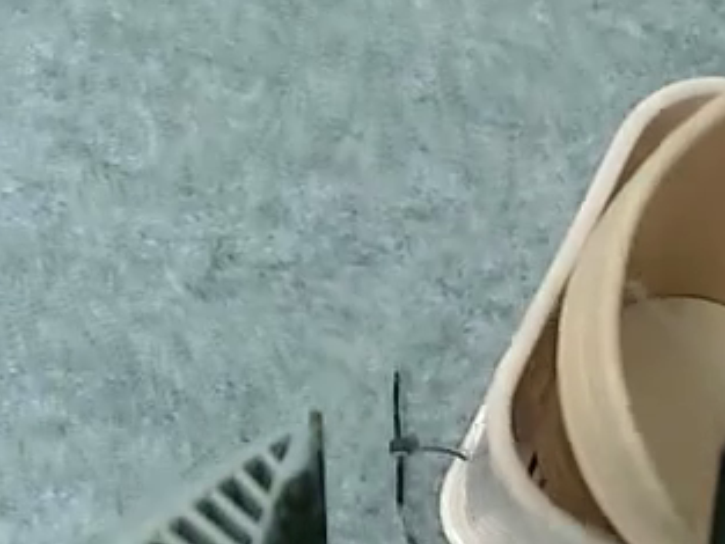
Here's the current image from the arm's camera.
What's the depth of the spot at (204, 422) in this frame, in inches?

Approximately 12.0 in.

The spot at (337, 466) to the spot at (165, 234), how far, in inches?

My estimate is 3.4 in.

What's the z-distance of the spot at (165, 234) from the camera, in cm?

Its depth is about 32.1 cm.

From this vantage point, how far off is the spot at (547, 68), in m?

The depth is 0.334 m.

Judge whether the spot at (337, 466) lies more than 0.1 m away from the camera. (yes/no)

Yes

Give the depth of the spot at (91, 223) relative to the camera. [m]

The spot at (91, 223) sits about 0.322 m away.

